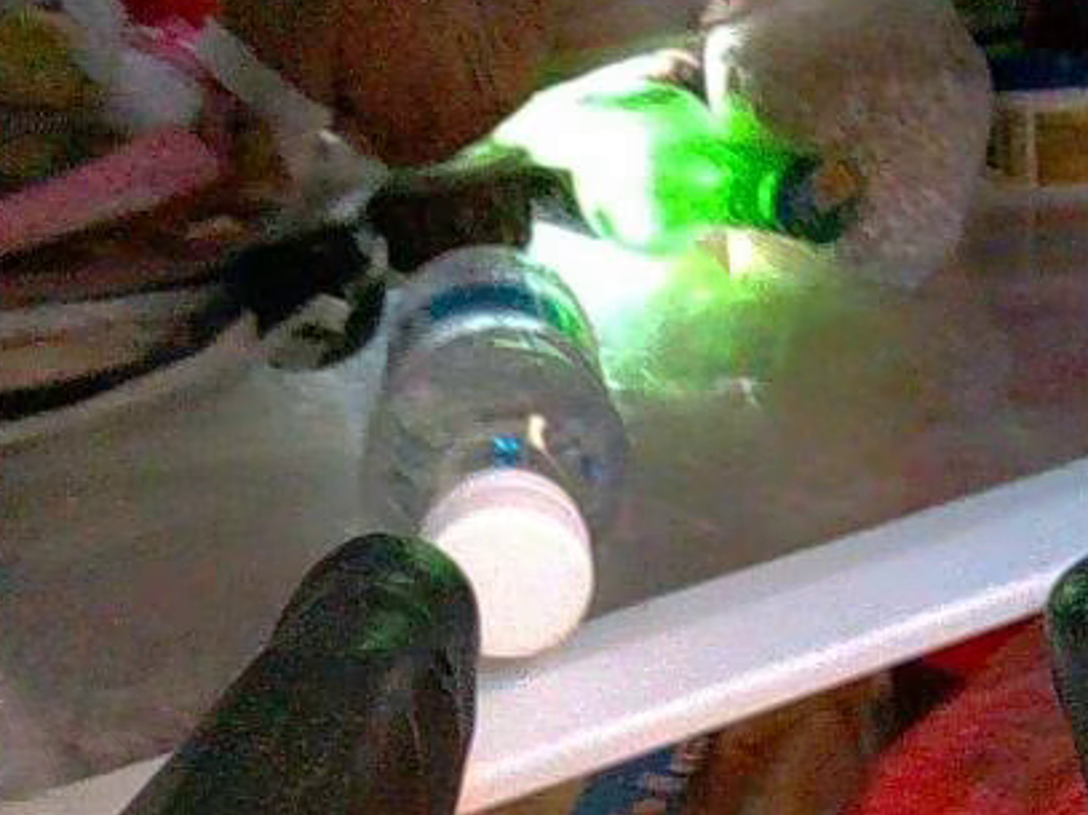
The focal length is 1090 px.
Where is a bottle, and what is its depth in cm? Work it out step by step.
Position in the image: (493, 439)
Opposite edges: (367, 434), (621, 468)
Apparent size = √((621 - 367)² + (468 - 434)²) = 256 px
Actual size ≈ 5.0 cm
Distance = focal length · actual size / apparent size = 1090 · 5.0 / 256 = 21.3 cm
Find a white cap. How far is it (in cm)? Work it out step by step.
Position in the image: (511, 527)
Opposite edges: (476, 477), (559, 639)
Apparent size = √((559 - 476)² + (639 - 477)²) = 182 px
Actual size ≈ 3.2 cm
Distance = focal length · actual size / apparent size = 1090 · 3.2 / 182 = 19.2 cm
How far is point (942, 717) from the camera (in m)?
0.326
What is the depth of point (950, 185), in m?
0.399
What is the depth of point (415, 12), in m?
0.344
